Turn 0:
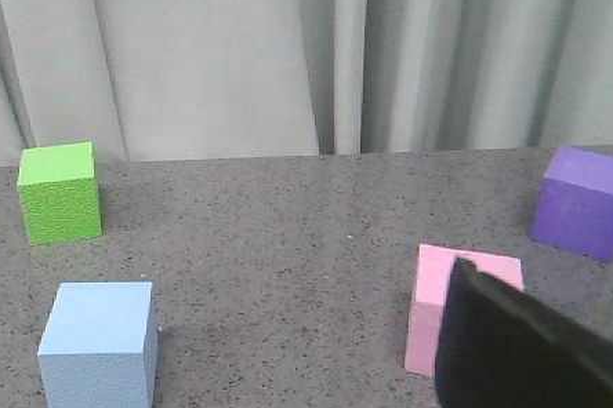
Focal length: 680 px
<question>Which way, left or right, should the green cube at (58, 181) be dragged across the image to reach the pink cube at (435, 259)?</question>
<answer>right</answer>
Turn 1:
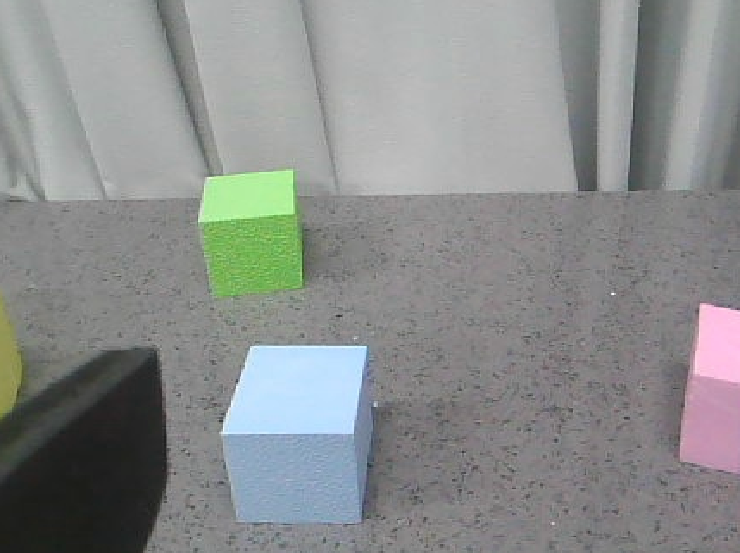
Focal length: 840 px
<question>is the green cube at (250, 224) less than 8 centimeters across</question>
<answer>Yes</answer>
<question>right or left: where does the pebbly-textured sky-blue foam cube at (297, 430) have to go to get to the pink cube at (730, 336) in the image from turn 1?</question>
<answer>right</answer>
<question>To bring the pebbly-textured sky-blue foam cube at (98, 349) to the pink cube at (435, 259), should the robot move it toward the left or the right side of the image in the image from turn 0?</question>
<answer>right</answer>
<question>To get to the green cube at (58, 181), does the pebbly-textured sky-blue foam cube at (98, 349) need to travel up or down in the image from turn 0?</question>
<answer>up</answer>
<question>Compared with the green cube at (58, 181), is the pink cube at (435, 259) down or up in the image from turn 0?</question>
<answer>down</answer>
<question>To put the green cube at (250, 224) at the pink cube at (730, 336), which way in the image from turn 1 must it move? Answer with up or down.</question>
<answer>down</answer>
